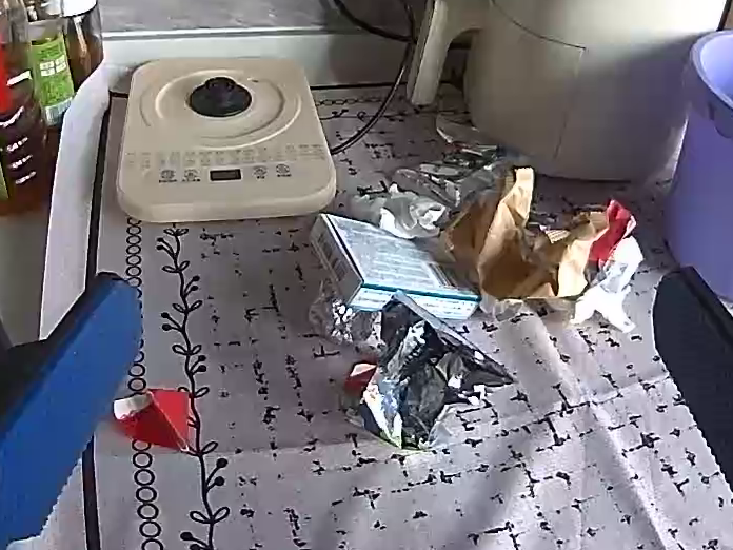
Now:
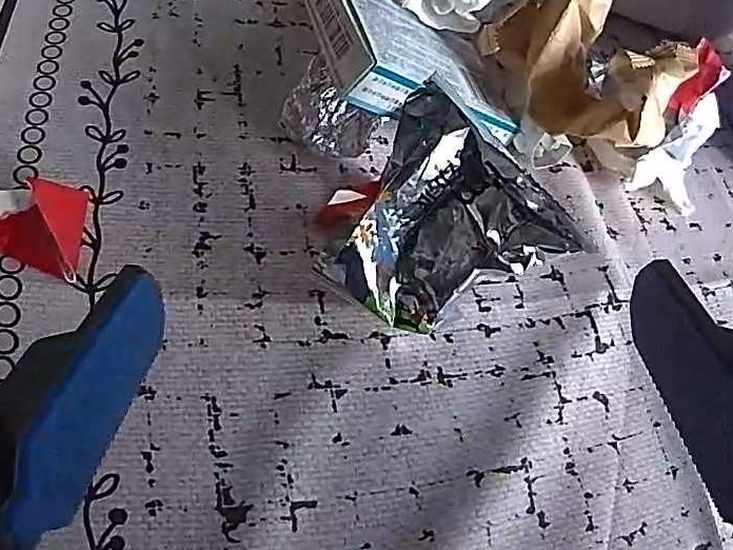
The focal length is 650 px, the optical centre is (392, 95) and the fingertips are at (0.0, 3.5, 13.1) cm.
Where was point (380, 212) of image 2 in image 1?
[379, 379]
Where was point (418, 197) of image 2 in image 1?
[402, 366]
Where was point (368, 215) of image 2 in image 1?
[371, 382]
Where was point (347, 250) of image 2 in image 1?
[361, 406]
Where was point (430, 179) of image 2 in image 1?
[407, 354]
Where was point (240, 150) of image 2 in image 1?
[284, 347]
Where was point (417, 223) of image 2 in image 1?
[406, 382]
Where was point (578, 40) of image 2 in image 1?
[513, 227]
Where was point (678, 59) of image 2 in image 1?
[590, 224]
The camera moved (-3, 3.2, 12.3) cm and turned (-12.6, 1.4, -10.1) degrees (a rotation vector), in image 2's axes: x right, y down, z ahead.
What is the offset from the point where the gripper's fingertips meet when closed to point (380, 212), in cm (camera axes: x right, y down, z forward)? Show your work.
Same point in image 1: (379, 379)
Lens distortion: too large to triangulate
Depth by eye ≈ 20.5 cm
Right of the camera = (x − centre x) × depth / focal length = (380 − 392) × 20.5 / 650 = -0.4 cm
Down from the camera = (y − centre y) × depth / focal length = (212 − 95) × 20.5 / 650 = 3.7 cm
From the fingertips = (right, down, depth) − fingertips = (-0.4, 3.7, 20.5) − (0.0, 3.5, 13.1) = (-0.4, 0.2, 7.4) cm
Would closing now pinch that exact spot? no
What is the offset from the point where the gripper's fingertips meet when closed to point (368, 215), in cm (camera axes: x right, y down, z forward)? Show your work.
Same point in image 1: (371, 382)
Lens distortion: too large to triangulate
Depth by eye ≈ 20.4 cm
Right of the camera = (x − centre x) × depth / focal length = (368 − 392) × 20.4 / 650 = -0.8 cm
Down from the camera = (y − centre y) × depth / focal length = (215 − 95) × 20.4 / 650 = 3.8 cm
From the fingertips = (right, down, depth) − fingertips = (-0.8, 3.8, 20.4) − (0.0, 3.5, 13.1) = (-0.8, 0.3, 7.3) cm
Would closing now pinch that exact spot? no
